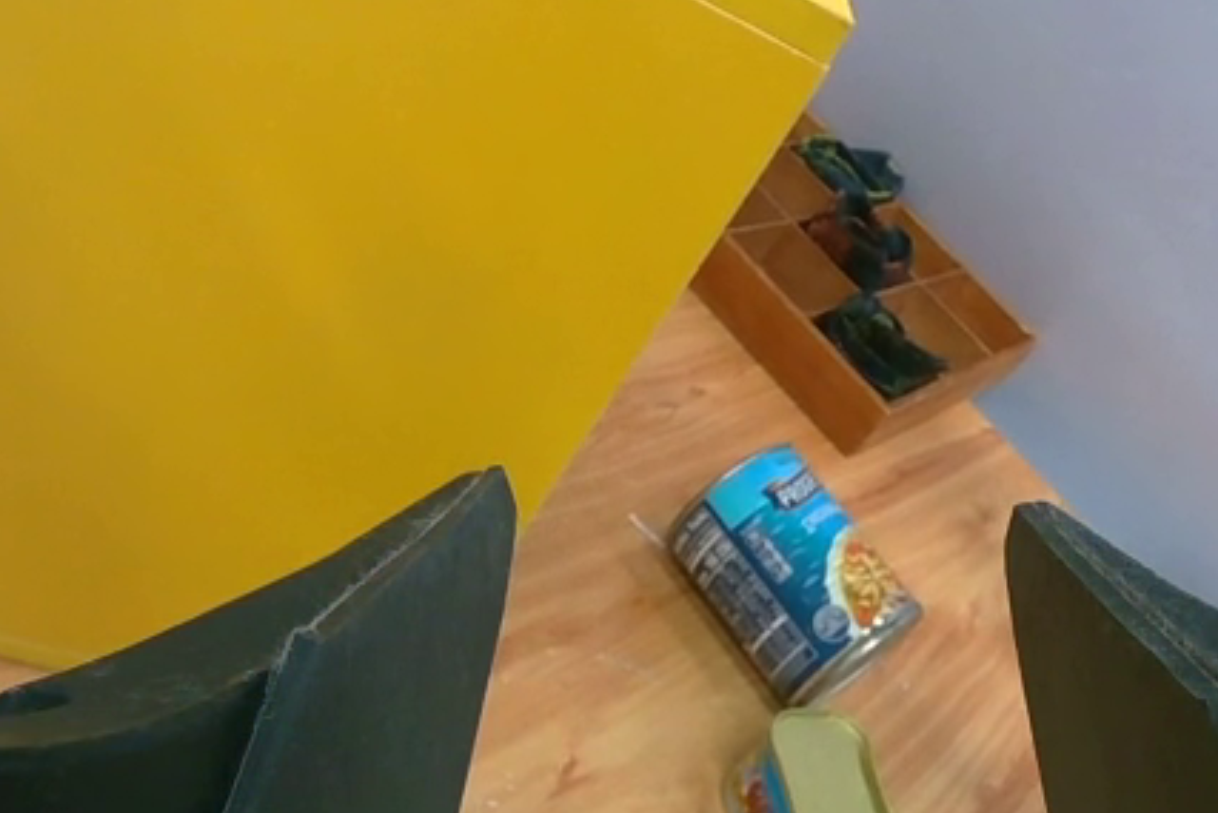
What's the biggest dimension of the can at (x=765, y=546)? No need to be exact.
0.12 meters
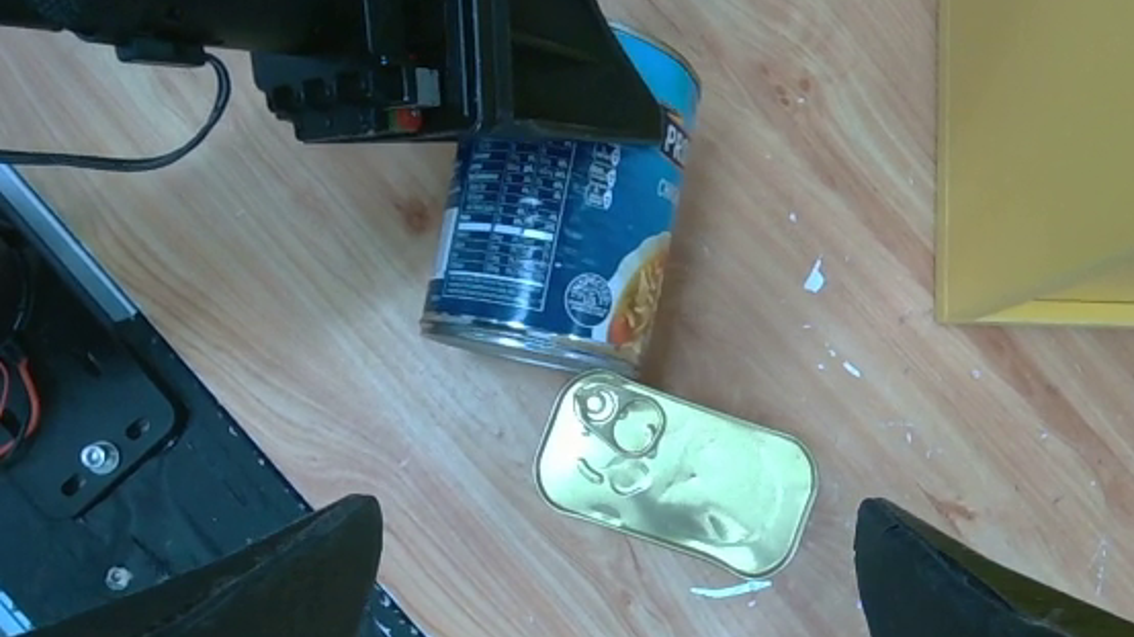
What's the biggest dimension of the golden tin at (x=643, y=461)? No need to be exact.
0.10 meters
